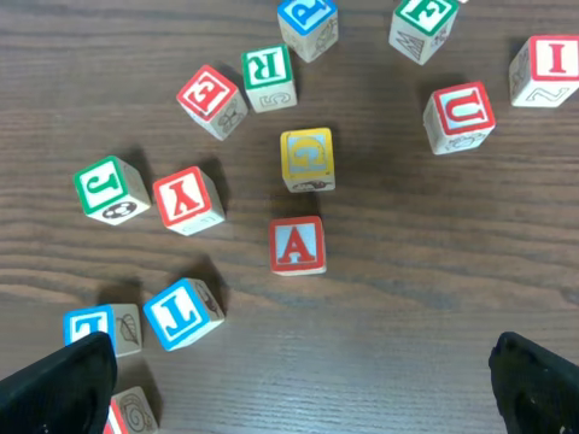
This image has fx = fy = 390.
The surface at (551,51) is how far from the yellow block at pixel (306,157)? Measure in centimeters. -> 15.6 centimeters
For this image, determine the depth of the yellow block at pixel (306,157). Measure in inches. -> 9.0 inches
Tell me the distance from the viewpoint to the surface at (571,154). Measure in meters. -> 0.238 meters
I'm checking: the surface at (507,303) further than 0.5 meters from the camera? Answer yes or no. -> no
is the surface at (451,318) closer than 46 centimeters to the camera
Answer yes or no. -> yes
